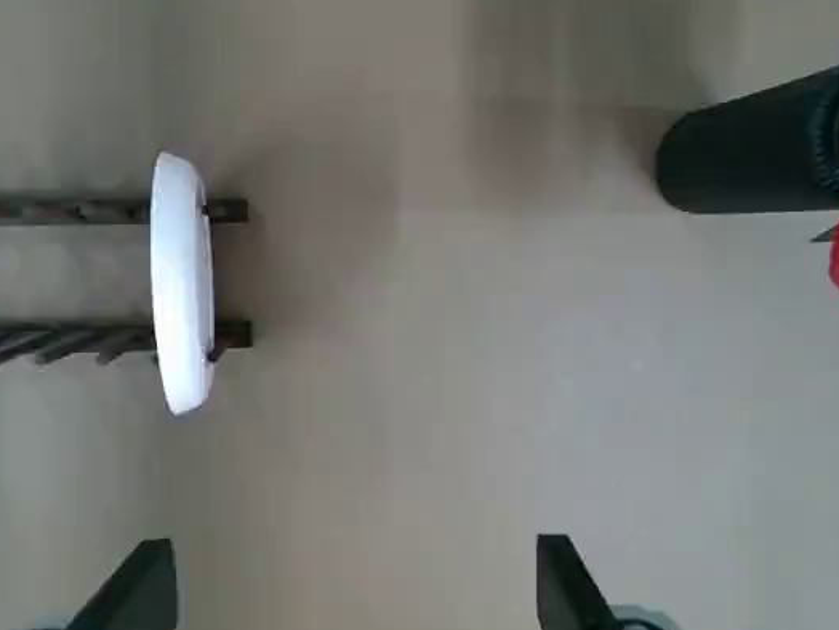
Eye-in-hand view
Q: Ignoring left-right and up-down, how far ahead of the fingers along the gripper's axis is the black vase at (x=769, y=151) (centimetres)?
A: 29 centimetres.
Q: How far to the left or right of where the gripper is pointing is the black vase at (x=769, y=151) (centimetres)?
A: 27 centimetres to the right.
